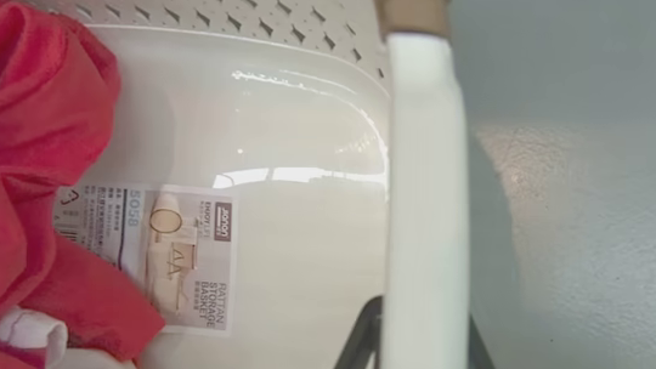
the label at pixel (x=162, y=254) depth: 24.0 centimetres
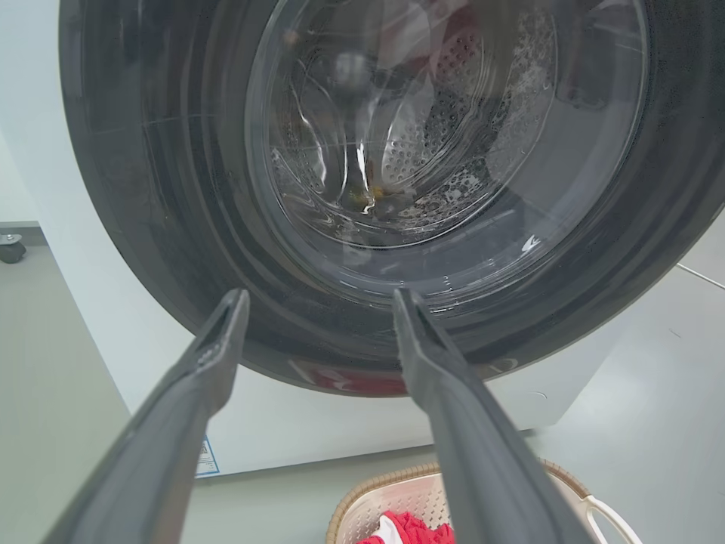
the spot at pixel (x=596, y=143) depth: 32.9 centimetres
